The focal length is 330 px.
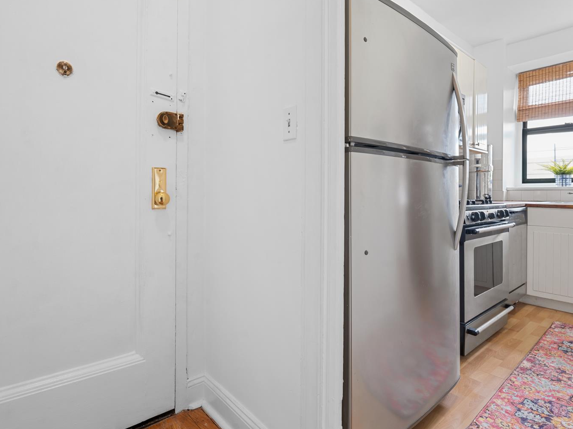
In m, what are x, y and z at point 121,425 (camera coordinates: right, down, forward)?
(-0.64, 0.81, 1.38)

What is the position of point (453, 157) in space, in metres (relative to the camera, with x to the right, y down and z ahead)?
(0.78, -0.27, 1.50)

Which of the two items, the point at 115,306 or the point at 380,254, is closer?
the point at 380,254

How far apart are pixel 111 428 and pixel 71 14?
1.55 m

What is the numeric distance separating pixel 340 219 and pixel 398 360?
2.04 feet

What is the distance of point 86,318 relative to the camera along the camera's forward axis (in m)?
1.30

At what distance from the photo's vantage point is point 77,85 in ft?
4.03

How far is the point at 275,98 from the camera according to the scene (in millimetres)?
1132

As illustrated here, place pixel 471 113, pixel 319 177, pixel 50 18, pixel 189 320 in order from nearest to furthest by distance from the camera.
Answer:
pixel 319 177
pixel 50 18
pixel 189 320
pixel 471 113

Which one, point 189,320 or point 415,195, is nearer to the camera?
point 415,195

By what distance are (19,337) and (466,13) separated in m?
3.79

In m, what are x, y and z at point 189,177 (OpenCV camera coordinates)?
(-0.42, -0.17, 1.50)

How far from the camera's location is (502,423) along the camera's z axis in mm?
1431

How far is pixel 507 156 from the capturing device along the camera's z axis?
3.47 meters

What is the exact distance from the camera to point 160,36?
4.51 ft

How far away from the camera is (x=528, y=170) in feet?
11.9

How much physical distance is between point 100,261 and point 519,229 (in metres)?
3.02

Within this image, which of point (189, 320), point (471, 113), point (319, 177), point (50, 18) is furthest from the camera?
point (471, 113)

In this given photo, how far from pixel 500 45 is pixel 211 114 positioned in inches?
138

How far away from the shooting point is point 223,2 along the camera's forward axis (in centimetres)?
138

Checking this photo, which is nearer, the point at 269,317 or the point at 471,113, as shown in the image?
the point at 269,317

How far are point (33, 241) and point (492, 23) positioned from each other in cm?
391

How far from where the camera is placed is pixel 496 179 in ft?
11.4
